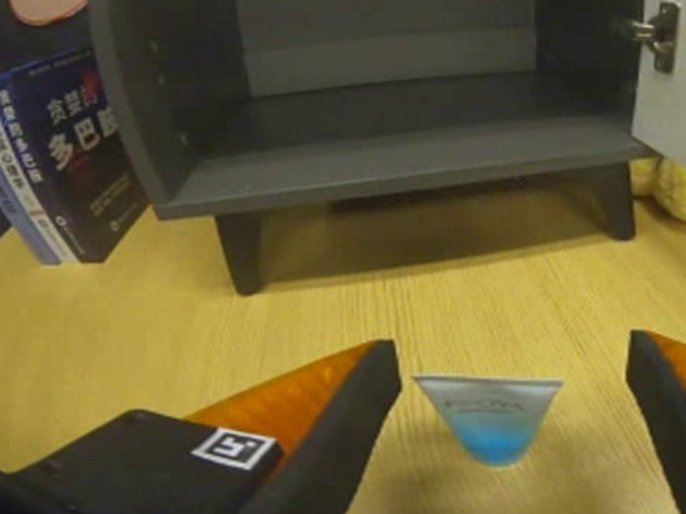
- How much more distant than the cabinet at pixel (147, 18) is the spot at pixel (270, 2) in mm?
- about 176 mm
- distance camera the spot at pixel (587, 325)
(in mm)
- about 306 mm
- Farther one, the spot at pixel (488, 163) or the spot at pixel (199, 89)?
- the spot at pixel (199, 89)
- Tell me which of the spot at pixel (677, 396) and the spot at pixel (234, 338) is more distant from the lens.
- the spot at pixel (234, 338)
